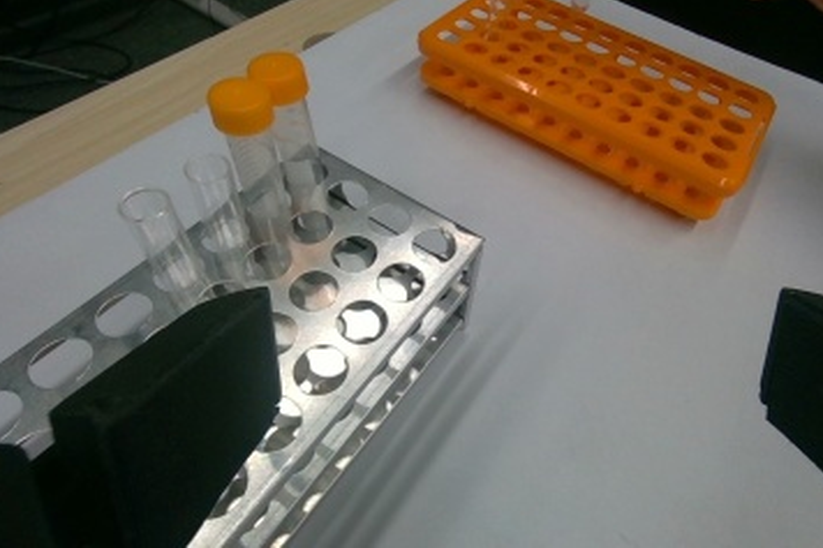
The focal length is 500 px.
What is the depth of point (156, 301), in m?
0.18
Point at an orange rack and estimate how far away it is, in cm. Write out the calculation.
Position in the image: (627, 107)
Opposite edges: (436, 21), (751, 166)
Size in the image = √((751 − 436)² + (166 − 21)²) = 347 px
Actual size ≈ 24.0 cm
Depth = focal length × actual size / size in the image = 500 × 24.0 / 347 = 34.6 cm
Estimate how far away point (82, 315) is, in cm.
17.7
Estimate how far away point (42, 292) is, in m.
0.26
